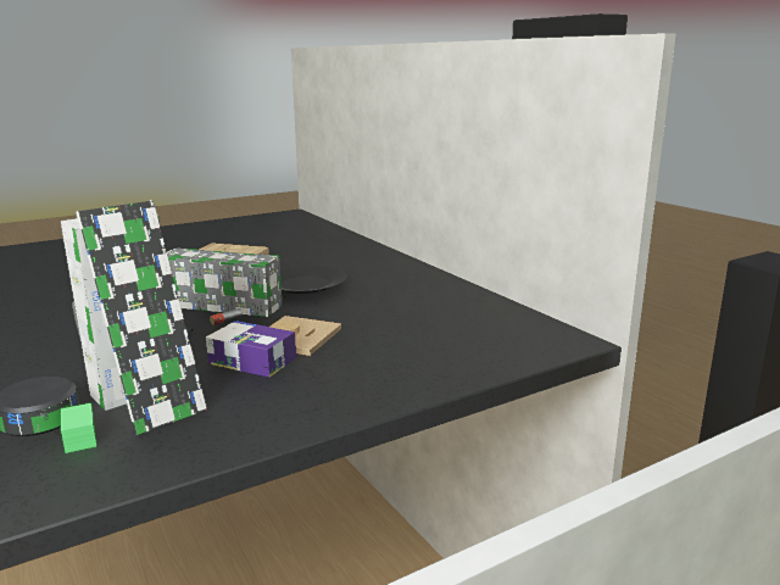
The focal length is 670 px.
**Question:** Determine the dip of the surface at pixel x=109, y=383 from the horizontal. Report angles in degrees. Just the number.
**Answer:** 90

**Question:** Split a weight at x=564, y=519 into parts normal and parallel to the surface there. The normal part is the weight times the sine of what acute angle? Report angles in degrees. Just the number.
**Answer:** 90

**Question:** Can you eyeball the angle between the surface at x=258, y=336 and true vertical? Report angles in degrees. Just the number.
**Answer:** 90

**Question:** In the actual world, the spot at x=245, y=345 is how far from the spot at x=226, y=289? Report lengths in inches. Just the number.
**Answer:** 9.2

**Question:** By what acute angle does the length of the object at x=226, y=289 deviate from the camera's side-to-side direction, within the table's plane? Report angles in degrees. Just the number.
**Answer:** 16

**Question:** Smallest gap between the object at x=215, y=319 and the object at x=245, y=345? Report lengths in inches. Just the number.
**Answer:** 3.8

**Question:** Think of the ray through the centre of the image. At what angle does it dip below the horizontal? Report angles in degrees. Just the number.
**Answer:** 19

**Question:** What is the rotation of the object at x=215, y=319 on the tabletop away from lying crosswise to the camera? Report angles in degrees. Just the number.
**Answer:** 42

